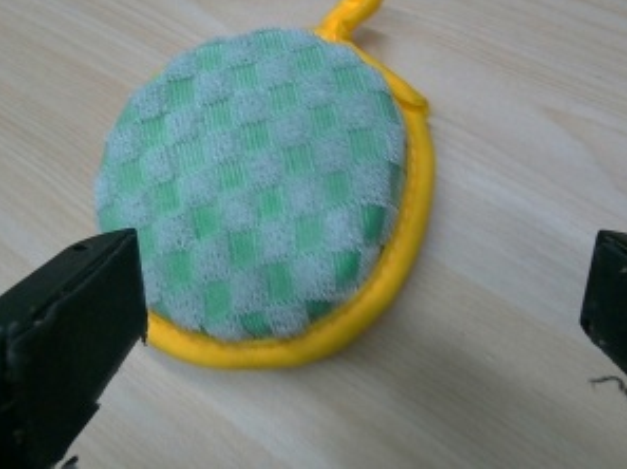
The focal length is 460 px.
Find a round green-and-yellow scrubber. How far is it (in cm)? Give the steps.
Location: (260, 184)
Opposite edges: (216, 41), (335, 351)
Apparent size = √((335 − 216)² + (351 − 41)²) = 332 px
Actual size ≈ 11.0 cm
Depth = focal length × actual size ÷ apparent size = 460 × 11.0 ÷ 332 = 15.2 cm
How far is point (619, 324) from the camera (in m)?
0.078
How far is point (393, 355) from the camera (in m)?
0.149
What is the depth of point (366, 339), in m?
0.152
